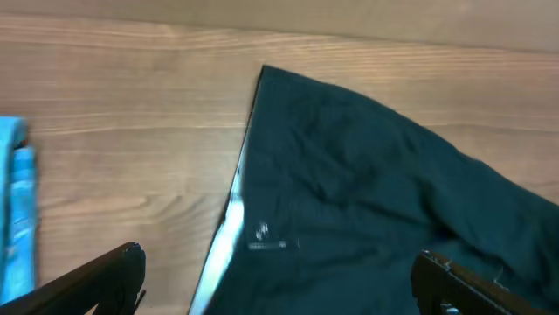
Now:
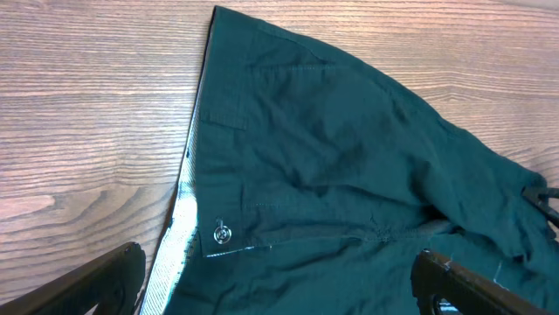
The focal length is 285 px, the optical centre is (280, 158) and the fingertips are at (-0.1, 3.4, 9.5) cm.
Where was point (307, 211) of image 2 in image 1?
[329, 220]
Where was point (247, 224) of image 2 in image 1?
[281, 227]
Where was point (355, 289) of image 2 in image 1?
[372, 291]
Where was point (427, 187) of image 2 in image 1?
[436, 207]
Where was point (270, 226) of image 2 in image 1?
[299, 229]
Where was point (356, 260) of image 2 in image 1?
[372, 266]
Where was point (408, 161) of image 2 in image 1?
[417, 183]
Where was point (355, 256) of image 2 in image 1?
[372, 263]
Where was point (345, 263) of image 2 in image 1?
[362, 268]
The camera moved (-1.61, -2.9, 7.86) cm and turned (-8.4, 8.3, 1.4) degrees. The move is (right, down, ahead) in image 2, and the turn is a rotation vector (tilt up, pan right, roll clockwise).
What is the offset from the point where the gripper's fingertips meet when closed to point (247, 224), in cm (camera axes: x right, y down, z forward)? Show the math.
Match in image 1: (281, 227)
Lens distortion: small
Without the rotation = (281, 227) rotated by (8.4, -8.3, -1.4) degrees = (241, 185)
Disparity in y = 185 - 224 = -39 px
Pixels from centre = 185 - 158 = 27 px
Depth = (focal length × move down - pixels from centre × move ahead) / disparity = (285 × (-2.9) - 27 × 7.86) / (-39) = (-826.5 - 212.22) / (-39) = -1038.72 / (-39) = 26.6 cm
Right of the camera = (x - centre x) × depth / focal length = (247 - 280) × 26.6 / 285 = -3.1 cm
Down from the camera = (y - centre y) × depth / focal length = (224 - 158) × 26.6 / 285 = 6.2 cm
From the fingertips = (right, down, depth) - fingertips = (-3.1, 6.2, 26.6) - (-0.1, 3.4, 9.5) = (-3.0, 2.8, 17.1) cm
Between the fingers? no
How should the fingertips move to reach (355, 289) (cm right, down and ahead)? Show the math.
Match in image 1: (372, 291)
Lens distortion: small
Without the rotation = (372, 291) rotated by (8.4, -8.3, -1.4) degrees = (327, 238)
Disparity in y = 238 - 289 = -51 px
Pixels from centre = 238 - 158 = 80 px
Depth = (focal length × move down - pixels from centre × move ahead) / disparity = (285 × (-2.9) - 80 × 7.86) / (-51) = (-826.5 - 628.8) / (-51) = -1455.3 / (-51) = 28.5 cm
Right of the camera = (x - centre x) × depth / focal length = (355 - 280) × 28.5 / 285 = 7.5 cm
Down from the camera = (y - centre y) × depth / focal length = (289 - 158) × 28.5 / 285 = 13.1 cm
From the fingertips = (right, down, depth) - fingertips = (7.5, 13.1, 28.5) - (-0.1, 3.4, 9.5) = (7.6, 9.7, 19.0) cm
Between the fingers? no
